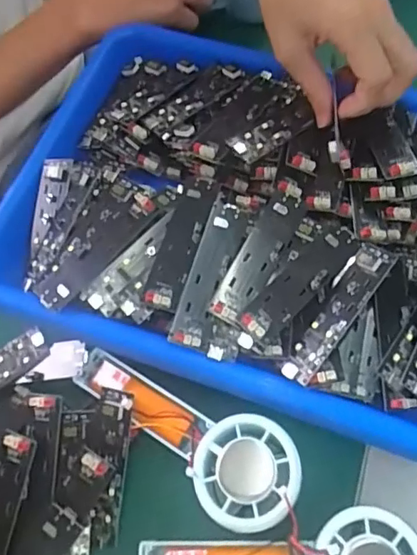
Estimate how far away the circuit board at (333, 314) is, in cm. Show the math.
Opposite edges: (382, 248), (290, 380)
Actual span ~ 9.4 cm
Span in the image = sqrt((382 - 290)**2 + (380 - 248)**2) = 161 px
Focal length ~ 530 px
Distance from the camera = focal length * actual span / span in the image = 530 * 9.4 / 161 = 30.9 cm
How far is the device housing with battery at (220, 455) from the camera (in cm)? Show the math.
Opposite edges: (96, 348), (274, 527)
Actual span ~ 14.9 cm
Span in the image = sqrt((274 - 96)**2 + (527 - 348)**2) = 252 px
Distance from the camera = focal length * actual span / span in the image = 530 * 14.9 / 252 = 31.3 cm
